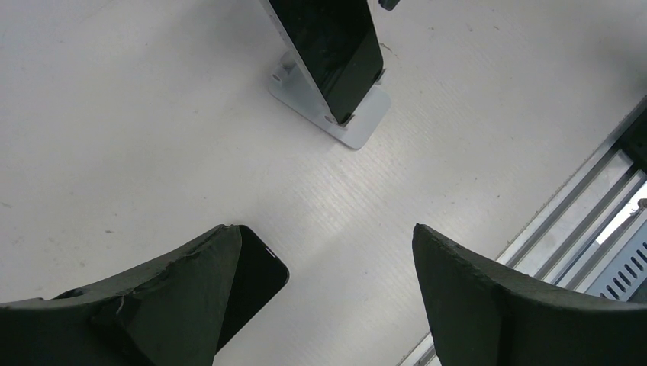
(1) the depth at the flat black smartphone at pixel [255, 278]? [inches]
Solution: Around 11.6 in.
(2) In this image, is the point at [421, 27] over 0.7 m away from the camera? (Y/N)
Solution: N.
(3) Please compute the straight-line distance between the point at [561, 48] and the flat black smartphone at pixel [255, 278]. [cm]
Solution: Around 39.2 cm.
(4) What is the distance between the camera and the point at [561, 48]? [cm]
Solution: Around 34.8 cm.
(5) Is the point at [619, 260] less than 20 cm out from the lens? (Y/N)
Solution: N.
